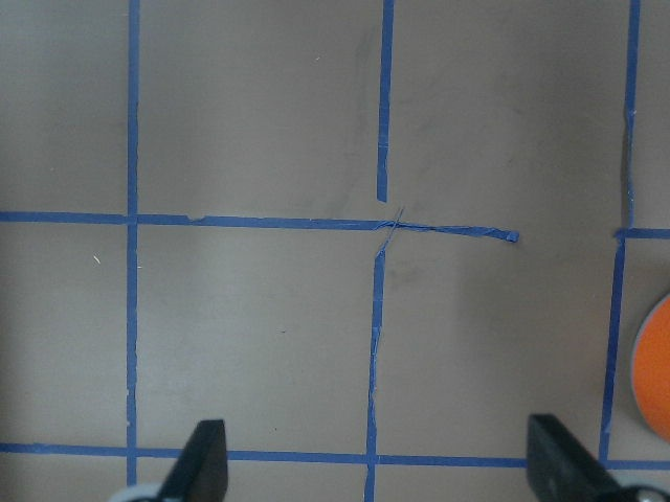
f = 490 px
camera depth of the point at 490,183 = 0.472 m
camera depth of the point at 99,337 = 0.489 m
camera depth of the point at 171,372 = 0.492 m
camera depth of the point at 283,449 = 0.497 m
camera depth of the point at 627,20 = 0.458 m
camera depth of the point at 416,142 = 0.469 m
